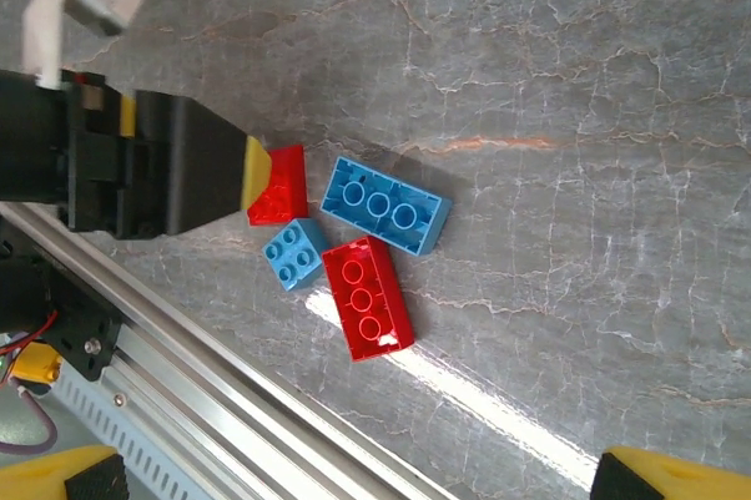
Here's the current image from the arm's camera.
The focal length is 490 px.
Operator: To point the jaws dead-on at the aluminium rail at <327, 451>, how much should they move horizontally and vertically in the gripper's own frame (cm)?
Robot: Left 1.9cm; down 16.3cm.
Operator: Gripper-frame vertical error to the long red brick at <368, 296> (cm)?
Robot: Down 5.2cm.
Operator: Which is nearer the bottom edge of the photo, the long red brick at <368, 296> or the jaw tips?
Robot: The jaw tips.
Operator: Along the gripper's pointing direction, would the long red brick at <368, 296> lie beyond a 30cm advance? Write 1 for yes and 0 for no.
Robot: 0
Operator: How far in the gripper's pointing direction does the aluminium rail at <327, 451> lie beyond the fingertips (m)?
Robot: Approximately 0.168m.
